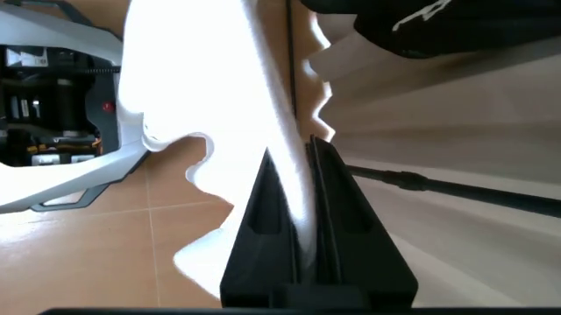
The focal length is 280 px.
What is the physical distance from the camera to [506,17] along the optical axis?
394 mm

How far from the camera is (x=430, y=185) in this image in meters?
0.444

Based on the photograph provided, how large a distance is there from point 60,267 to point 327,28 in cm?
135.6

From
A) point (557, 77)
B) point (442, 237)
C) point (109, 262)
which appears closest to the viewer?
point (557, 77)

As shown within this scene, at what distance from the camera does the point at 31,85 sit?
2.583 ft

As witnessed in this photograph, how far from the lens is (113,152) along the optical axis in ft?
2.708

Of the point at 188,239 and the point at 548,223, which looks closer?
the point at 548,223

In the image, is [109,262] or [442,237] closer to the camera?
[442,237]

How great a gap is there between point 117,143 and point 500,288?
1021 mm

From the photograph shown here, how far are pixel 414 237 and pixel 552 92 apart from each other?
462 mm

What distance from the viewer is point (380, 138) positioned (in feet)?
2.931

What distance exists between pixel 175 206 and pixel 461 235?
974mm

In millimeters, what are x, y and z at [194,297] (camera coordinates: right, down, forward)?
(-361, 584, 1178)

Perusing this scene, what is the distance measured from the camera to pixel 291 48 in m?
1.171

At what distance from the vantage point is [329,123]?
120.1 cm

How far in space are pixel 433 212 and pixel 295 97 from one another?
71.2 cm

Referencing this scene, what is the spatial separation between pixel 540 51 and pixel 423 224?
1.475ft

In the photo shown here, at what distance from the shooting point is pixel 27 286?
3.247 feet

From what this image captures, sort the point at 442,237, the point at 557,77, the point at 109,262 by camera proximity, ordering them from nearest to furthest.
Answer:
the point at 557,77
the point at 442,237
the point at 109,262

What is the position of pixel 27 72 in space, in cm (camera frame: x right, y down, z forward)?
(-71.1, -24.5, 77.7)

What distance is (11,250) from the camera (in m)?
0.969

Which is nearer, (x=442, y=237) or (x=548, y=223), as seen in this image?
(x=548, y=223)

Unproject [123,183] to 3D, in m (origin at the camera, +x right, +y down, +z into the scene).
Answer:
(-0.603, 0.094, 1.074)
